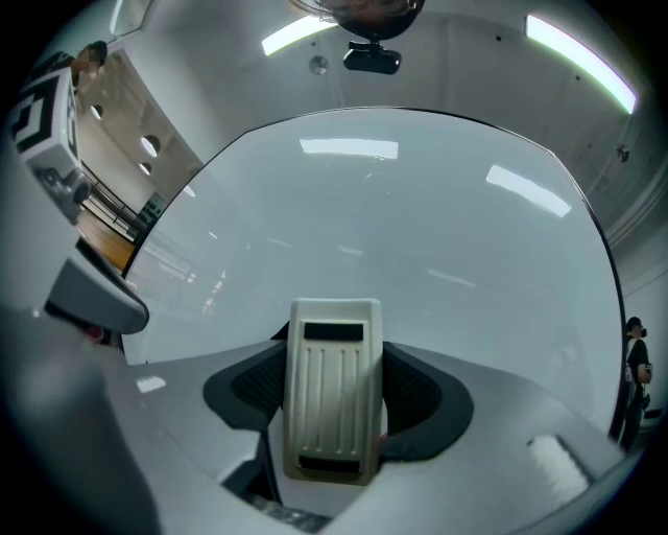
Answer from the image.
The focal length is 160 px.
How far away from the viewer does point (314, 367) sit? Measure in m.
0.083

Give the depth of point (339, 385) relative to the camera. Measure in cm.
7.9

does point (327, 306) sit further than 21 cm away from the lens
No

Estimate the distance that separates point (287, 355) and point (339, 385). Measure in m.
0.036

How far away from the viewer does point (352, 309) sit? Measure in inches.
3.7

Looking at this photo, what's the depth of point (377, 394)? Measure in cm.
7.5

